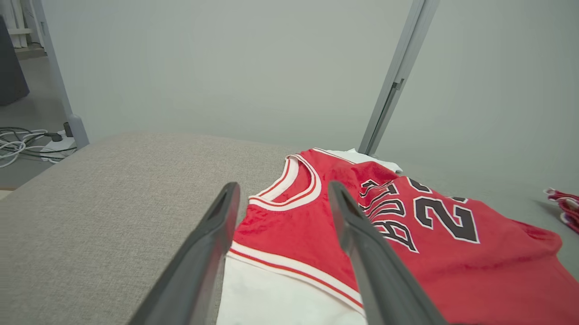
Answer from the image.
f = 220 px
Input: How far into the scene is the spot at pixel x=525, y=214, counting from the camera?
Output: 369 millimeters
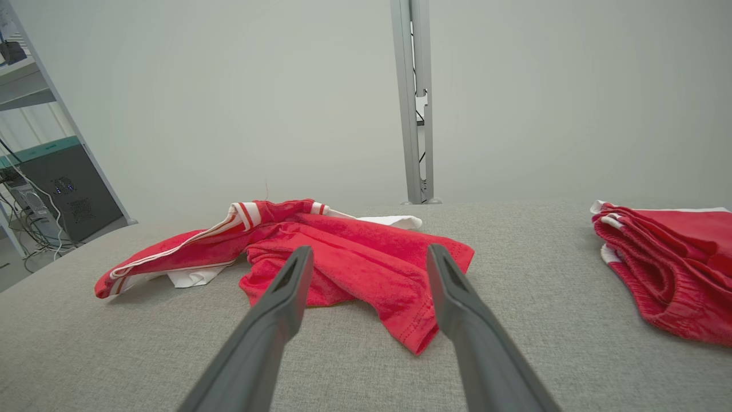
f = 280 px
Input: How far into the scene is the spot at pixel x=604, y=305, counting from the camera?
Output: 211 millimeters
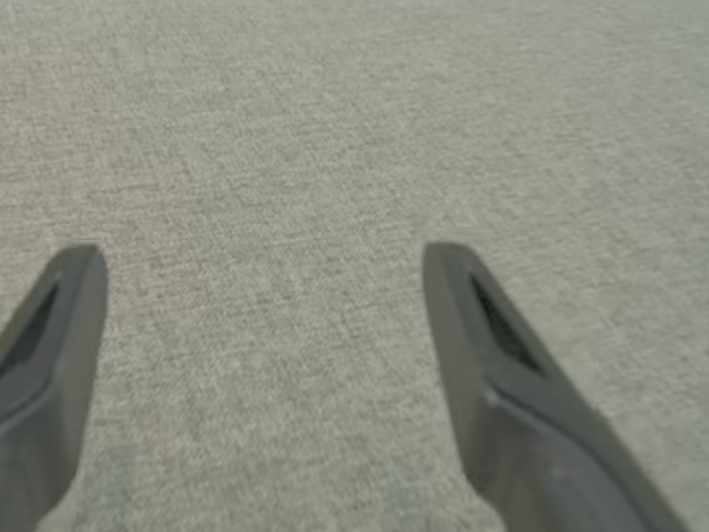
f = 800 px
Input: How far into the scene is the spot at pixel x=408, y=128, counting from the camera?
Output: 214 millimeters
